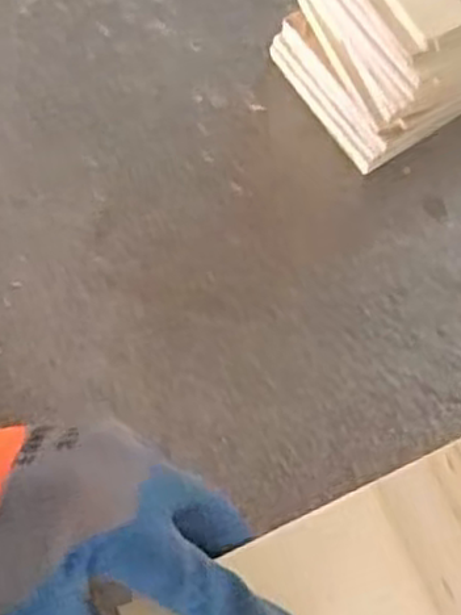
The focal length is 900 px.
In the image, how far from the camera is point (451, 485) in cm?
37.5

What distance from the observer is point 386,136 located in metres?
0.59

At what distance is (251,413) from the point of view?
0.59 meters

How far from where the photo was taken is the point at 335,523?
0.37 m

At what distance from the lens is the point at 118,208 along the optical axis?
2.013ft

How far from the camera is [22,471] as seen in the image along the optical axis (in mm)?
346

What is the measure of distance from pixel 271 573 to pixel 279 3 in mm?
458

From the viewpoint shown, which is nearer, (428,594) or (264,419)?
(428,594)

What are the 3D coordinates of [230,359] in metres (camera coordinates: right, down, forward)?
(0.000, 0.034, 0.598)

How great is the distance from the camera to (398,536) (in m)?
0.37

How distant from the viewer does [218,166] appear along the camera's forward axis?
2.086 ft

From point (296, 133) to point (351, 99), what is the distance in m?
0.06

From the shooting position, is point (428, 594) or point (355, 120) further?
point (355, 120)

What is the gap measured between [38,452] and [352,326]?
0.982 feet

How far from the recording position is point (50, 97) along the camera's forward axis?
2.103ft

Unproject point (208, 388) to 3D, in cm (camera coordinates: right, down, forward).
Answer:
(-1.5, 5.3, 59.5)

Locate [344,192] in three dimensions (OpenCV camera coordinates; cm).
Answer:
(8.1, -8.2, 63.9)

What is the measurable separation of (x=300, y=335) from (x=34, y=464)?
28.4cm

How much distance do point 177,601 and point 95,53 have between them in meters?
0.44
